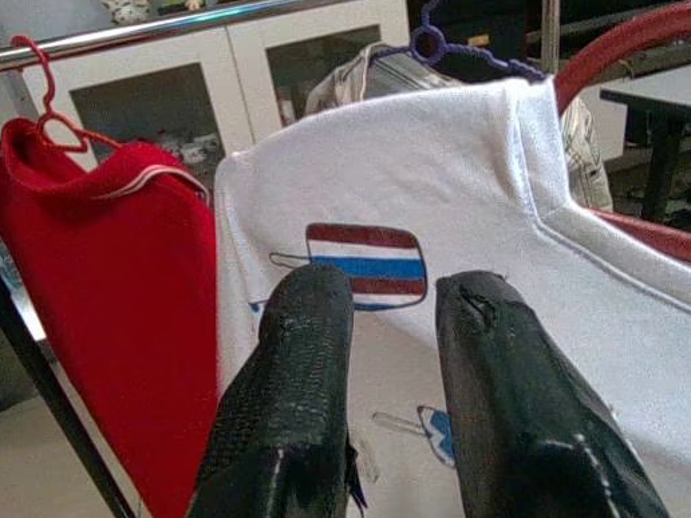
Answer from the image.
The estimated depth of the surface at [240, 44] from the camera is 970 millimetres.
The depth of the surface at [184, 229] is 481 millimetres.
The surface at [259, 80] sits 1007 millimetres from the camera.
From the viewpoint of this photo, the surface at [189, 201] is 470 millimetres away.
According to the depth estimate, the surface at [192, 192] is 476 millimetres from the camera.
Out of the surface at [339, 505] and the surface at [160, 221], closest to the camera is the surface at [339, 505].
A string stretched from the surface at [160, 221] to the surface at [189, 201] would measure 43 millimetres.
